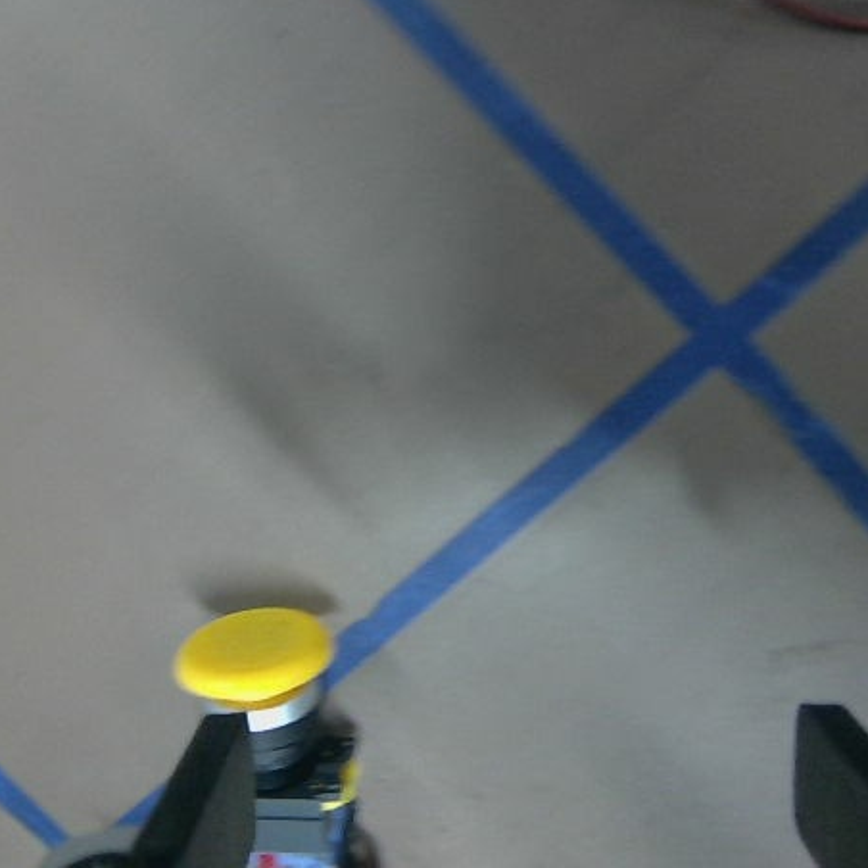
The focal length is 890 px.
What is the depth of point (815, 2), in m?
0.206
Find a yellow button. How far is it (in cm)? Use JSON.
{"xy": [252, 657], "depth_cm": 21.7}
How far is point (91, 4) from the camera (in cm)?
22.2
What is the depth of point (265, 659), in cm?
21.7
